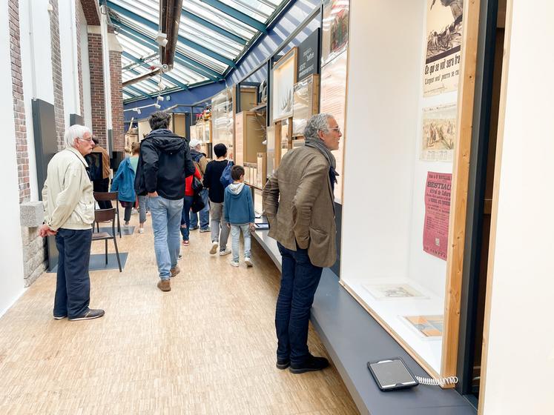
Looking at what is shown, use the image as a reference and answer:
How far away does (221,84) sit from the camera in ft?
64.6

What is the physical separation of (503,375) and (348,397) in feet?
4.34

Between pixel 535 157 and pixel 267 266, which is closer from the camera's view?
pixel 535 157

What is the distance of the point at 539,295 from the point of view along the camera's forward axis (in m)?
1.33

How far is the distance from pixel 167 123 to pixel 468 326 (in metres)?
3.72

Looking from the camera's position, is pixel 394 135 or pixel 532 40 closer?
pixel 532 40

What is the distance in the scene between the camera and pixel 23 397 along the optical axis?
103 inches

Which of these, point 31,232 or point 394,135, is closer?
point 394,135

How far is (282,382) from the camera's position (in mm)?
2807

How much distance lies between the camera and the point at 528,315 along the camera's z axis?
4.52 ft

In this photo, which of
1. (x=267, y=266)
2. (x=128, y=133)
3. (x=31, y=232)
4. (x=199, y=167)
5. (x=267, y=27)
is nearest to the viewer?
(x=31, y=232)

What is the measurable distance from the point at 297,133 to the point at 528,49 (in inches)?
150

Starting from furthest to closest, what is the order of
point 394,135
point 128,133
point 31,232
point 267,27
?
point 128,133, point 267,27, point 31,232, point 394,135

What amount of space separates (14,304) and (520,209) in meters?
4.42

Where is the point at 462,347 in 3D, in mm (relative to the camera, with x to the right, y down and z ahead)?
(852, 646, 1991)

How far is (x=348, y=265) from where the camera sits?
3678mm

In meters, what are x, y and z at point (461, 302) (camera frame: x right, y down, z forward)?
(0.84, 0.43, 1.97)

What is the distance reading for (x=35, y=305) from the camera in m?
4.18

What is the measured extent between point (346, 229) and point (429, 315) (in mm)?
972

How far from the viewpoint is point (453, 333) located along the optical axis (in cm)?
202

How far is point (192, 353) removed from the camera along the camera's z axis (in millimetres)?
3203

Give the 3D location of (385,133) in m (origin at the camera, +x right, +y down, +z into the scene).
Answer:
(0.89, -0.61, 3.58)

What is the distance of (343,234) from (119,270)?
3.11 m
